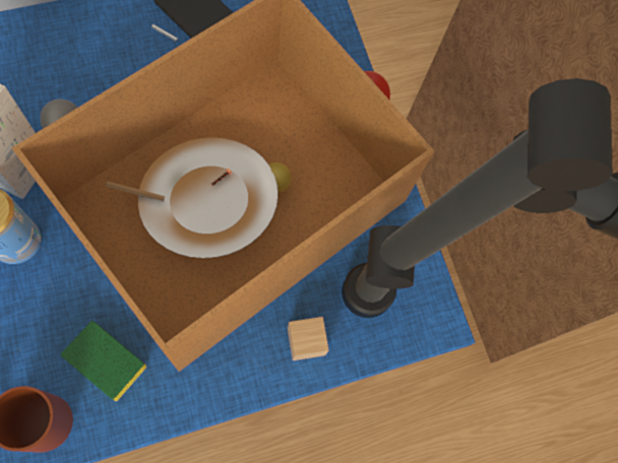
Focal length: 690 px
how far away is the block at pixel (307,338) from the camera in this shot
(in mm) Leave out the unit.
887

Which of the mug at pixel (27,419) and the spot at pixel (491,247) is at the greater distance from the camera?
spot at pixel (491,247)

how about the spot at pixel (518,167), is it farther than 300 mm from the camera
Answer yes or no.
Yes

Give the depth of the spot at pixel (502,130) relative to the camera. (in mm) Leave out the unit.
1411

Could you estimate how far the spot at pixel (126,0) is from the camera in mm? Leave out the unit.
1076

